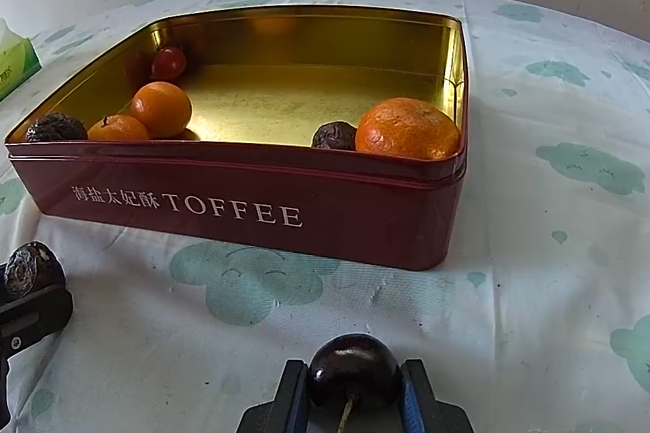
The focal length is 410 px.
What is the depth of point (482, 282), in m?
0.153
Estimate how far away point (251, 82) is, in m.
0.261
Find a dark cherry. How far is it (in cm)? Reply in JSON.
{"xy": [356, 365], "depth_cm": 11.0}
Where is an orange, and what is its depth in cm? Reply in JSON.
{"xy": [400, 126], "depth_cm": 14.0}
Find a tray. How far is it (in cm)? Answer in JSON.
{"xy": [269, 72], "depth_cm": 27.0}
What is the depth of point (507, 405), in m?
0.122
